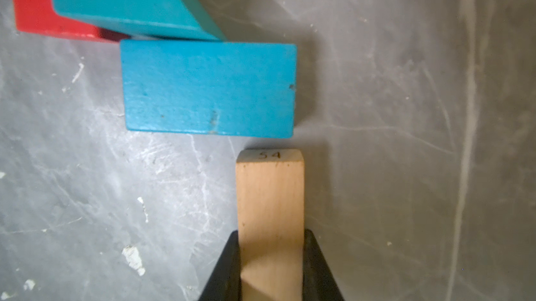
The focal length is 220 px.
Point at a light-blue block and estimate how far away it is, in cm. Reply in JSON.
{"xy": [212, 88], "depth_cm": 7.2}
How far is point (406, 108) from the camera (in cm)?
8.6
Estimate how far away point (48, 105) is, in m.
0.09
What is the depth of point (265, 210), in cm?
7.4
